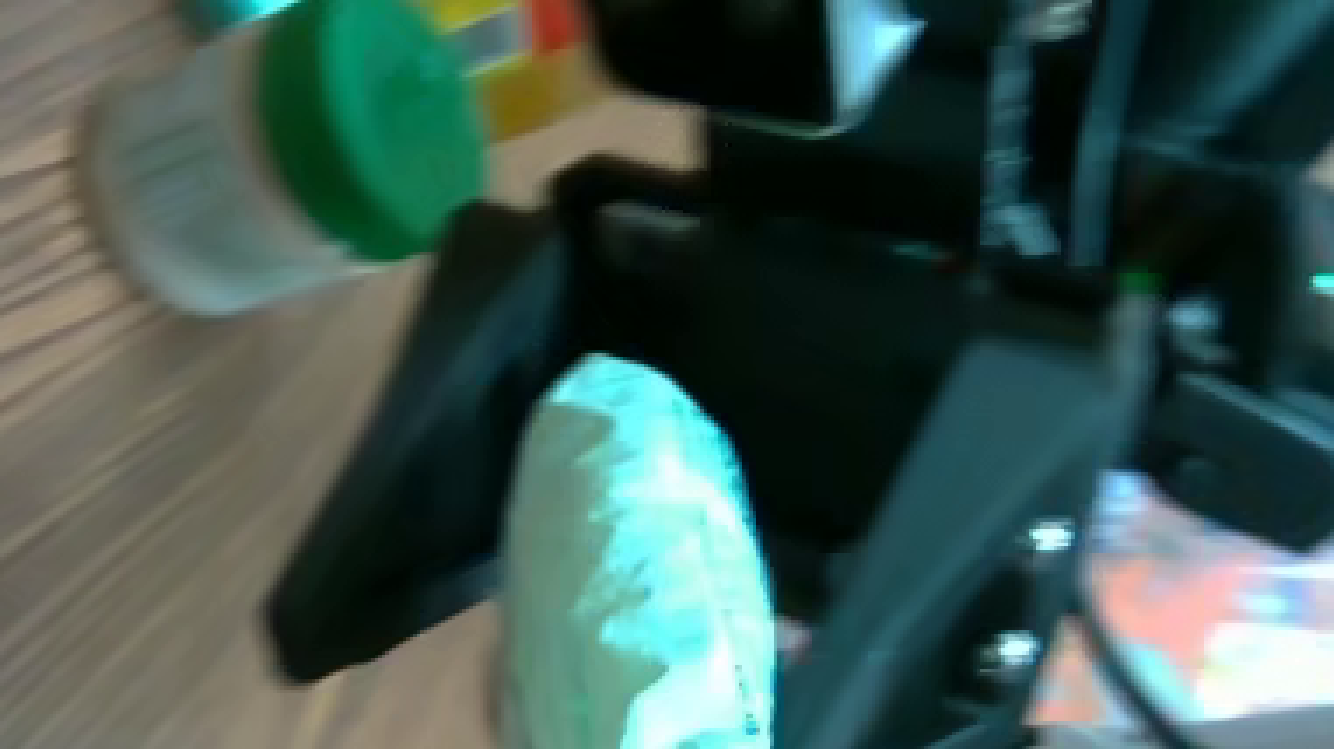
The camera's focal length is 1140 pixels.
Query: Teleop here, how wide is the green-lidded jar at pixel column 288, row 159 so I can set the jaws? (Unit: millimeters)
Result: 63
